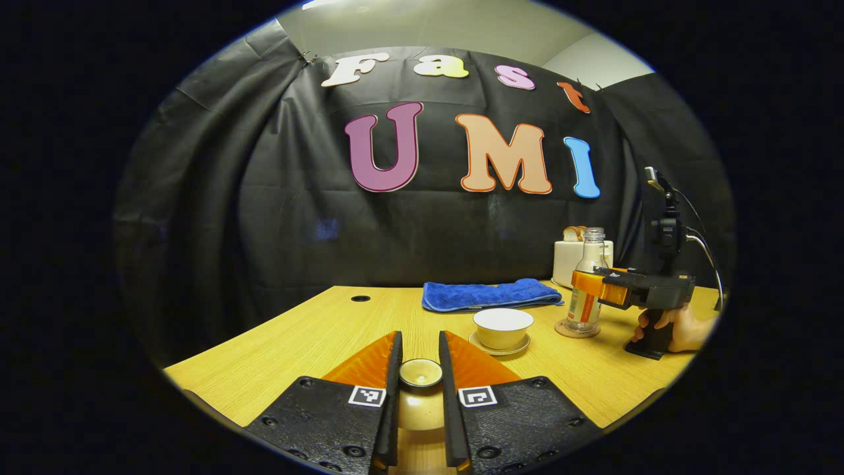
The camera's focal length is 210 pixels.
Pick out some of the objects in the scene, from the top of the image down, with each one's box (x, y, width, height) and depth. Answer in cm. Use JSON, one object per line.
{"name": "colorful letter cutout", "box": [345, 102, 78, 90], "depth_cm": 61.1}
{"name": "colorful letter cutout", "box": [456, 113, 96, 81], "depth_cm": 57.2}
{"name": "colorful letter cutout", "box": [564, 137, 36, 62], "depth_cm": 59.8}
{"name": "bread slice", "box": [563, 226, 19, 16], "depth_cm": 53.7}
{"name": "white toaster", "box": [552, 241, 61, 48], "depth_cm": 53.6}
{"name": "blue towel", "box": [422, 278, 142, 34], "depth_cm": 45.5}
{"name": "white bowl", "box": [473, 308, 61, 41], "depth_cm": 23.6}

